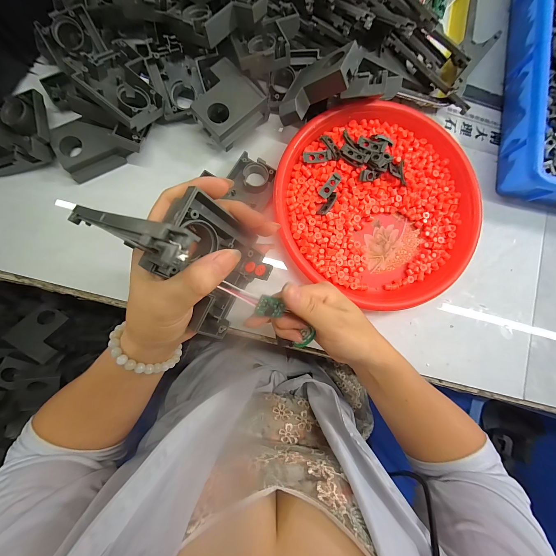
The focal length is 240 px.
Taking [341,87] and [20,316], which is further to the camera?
[20,316]

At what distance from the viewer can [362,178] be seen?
305 mm

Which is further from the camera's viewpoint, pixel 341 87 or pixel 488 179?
pixel 488 179

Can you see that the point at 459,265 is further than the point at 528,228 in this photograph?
No

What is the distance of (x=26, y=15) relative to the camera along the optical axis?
271mm

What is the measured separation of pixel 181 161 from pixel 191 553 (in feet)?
1.181

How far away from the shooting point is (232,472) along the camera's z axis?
19.6cm

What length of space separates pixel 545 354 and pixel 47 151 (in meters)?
0.674

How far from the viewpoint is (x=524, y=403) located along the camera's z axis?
1.077ft

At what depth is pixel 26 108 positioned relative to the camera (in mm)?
272

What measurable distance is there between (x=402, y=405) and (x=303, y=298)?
161 millimetres

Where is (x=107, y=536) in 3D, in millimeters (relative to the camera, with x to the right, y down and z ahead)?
(-101, 154, 146)

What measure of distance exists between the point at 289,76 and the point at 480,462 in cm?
48.4

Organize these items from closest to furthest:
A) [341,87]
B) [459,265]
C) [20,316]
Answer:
[341,87] → [459,265] → [20,316]

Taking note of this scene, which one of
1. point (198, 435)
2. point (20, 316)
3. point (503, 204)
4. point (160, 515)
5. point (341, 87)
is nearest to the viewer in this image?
point (160, 515)

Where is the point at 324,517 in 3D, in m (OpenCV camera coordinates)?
(0.034, 0.178, 0.182)

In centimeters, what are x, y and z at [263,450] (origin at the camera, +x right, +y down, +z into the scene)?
(-1.3, 15.8, 22.3)

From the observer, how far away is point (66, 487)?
0.651 ft

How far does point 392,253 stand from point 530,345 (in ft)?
0.749

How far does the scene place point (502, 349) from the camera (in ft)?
1.066

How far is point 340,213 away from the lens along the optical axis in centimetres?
30.9

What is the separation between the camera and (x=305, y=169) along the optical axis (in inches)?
12.04

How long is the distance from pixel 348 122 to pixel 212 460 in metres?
0.398
